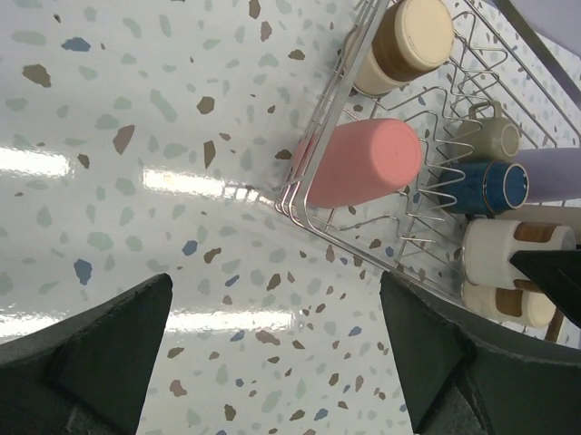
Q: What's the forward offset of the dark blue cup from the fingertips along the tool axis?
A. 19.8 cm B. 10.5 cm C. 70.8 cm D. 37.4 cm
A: A
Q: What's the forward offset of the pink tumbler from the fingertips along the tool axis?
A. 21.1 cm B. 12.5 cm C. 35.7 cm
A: B
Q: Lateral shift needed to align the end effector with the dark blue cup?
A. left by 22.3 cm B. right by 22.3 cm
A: B
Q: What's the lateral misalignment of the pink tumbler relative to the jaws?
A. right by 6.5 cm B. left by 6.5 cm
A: A
